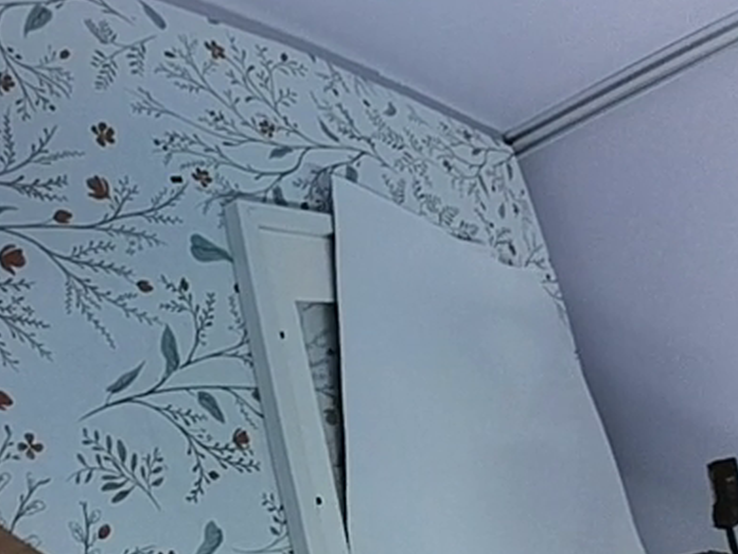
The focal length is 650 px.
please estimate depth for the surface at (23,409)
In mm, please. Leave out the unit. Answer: 271
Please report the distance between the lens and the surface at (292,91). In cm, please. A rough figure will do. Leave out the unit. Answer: 53
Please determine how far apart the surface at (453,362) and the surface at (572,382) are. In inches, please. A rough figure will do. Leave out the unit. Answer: 10
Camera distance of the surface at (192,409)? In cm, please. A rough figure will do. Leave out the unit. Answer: 34
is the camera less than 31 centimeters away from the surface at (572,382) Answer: No
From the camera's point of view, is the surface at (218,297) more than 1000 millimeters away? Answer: No
